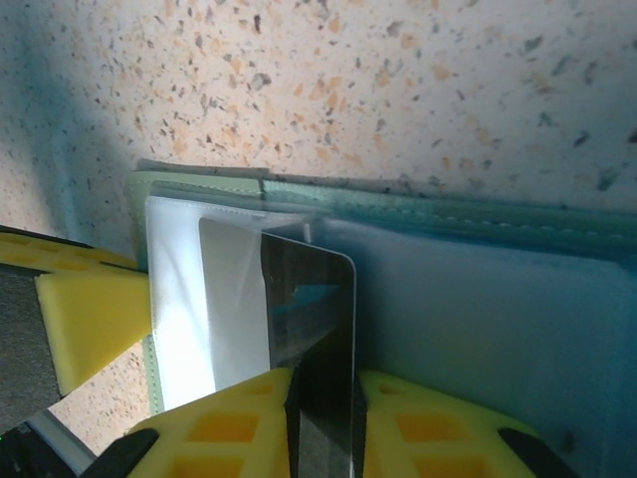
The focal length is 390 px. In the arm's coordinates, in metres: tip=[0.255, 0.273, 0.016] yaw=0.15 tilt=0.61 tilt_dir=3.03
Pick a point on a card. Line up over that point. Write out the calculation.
Card: pixel (310, 329)
Where the gripper would land: (325, 387)
Gap right in the picture ≈ -0.004 m
Gap up in the picture ≈ 0.015 m
Picture right, in the arm's axes = (cos(yaw), sin(yaw)) = (cos(0.15), sin(0.15)) = (0.989, 0.149)
Picture up, in the arm's axes = (-sin(yaw), cos(yaw)) = (-0.149, 0.989)
Move = gap right × picture right + gap up × picture up = -0.004 × (0.989, 0.149) + 0.015 × (-0.149, 0.989) = (-0.006, 0.014) m
Goal = tip + move = (0.255, 0.273) + (-0.006, 0.014) = (0.249, 0.287) m
Length of the move = √((-0.006)² + 0.014²) = 0.015 m
Already lined up (within 0.02 m)? 0.015 < 0.02, so yes
